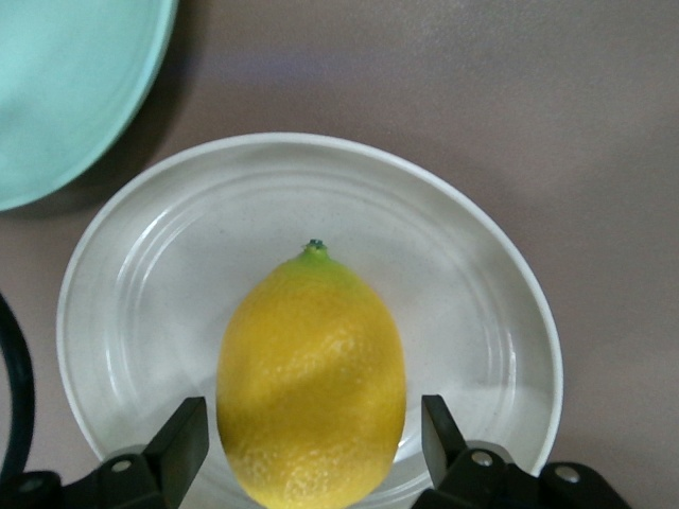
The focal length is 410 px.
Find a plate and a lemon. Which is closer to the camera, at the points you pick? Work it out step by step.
Plate: at (163, 264), depth ≈ 17.9 cm
Lemon: at (312, 370), depth ≈ 13.1 cm
Depths: 13.1 < 17.9
Closer: lemon
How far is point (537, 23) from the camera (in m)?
0.136
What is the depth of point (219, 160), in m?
0.154
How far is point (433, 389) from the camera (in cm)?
18.2
